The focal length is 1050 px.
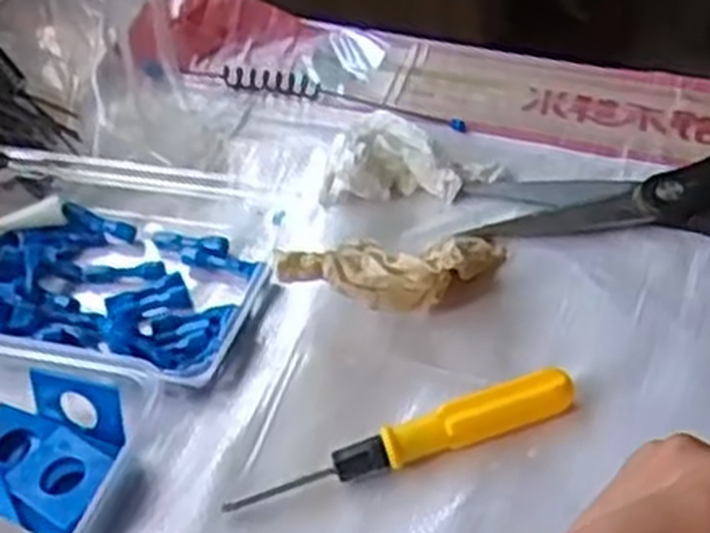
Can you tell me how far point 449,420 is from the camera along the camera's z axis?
0.42 m

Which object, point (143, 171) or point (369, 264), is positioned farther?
point (143, 171)

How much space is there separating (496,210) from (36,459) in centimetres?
23.7

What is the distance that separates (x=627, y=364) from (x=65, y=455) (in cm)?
23.3

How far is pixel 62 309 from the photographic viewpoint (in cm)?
51.8

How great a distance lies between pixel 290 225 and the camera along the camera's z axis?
551mm

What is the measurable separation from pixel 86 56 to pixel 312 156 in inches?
5.35

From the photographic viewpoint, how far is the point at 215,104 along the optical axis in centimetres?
63.3

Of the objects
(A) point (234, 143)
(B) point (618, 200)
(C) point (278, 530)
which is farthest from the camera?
(A) point (234, 143)

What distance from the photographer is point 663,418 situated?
422 millimetres

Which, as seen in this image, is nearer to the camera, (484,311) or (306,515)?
(306,515)

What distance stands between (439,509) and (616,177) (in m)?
0.21

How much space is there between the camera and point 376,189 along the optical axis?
0.55 m

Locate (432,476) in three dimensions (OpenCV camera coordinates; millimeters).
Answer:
(32, 85, 421)

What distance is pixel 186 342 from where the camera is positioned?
1.615 feet

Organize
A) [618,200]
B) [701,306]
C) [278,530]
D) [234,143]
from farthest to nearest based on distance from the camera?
[234,143] → [618,200] → [701,306] → [278,530]

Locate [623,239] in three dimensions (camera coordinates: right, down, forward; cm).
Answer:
(13.0, -1.3, 49.9)

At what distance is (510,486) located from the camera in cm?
41.4

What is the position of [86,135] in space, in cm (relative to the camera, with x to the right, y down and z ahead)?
(-13.7, -6.7, 58.9)

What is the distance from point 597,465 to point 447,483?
61 millimetres

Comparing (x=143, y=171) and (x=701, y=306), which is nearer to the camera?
(x=701, y=306)

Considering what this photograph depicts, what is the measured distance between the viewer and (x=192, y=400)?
474 mm

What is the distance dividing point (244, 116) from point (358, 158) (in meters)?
0.11
